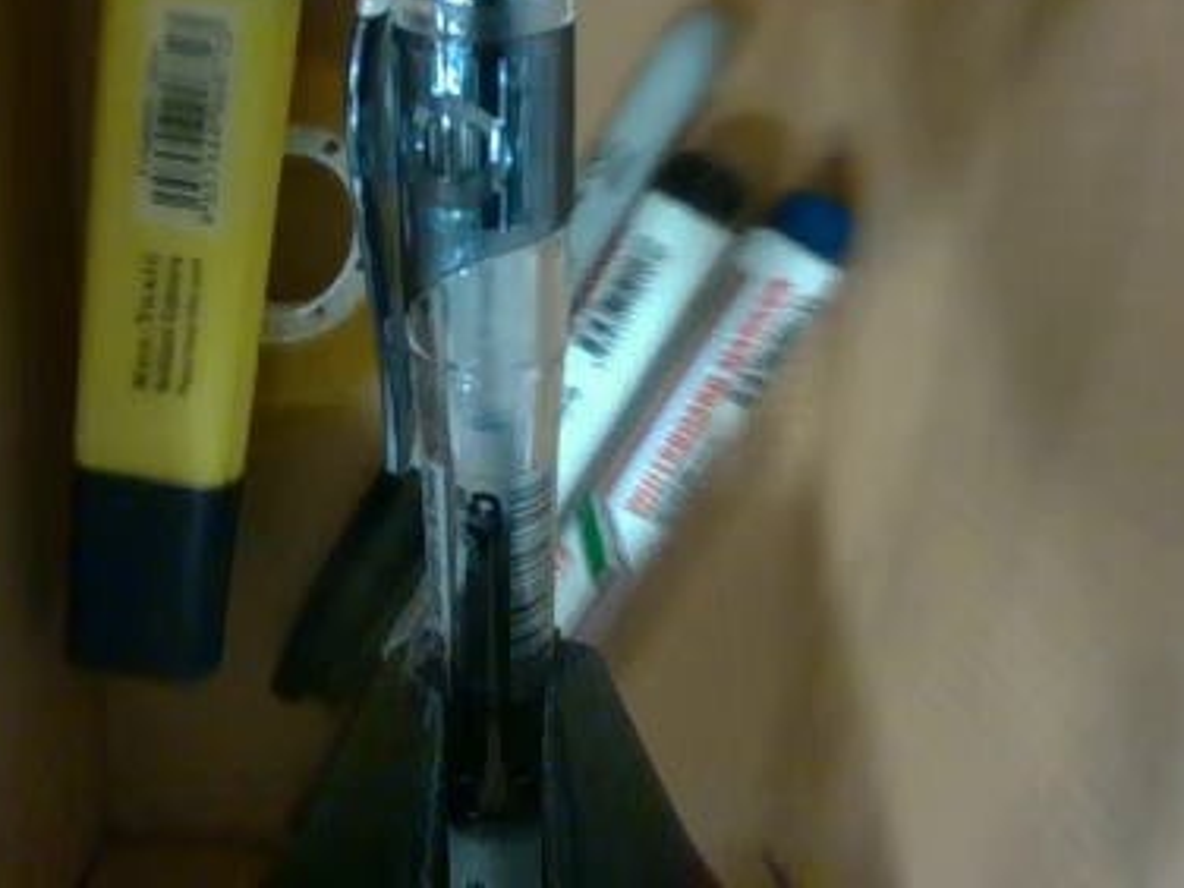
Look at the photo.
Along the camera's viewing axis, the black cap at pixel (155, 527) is 5.9 in out.
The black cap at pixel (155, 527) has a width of 0.9 in.
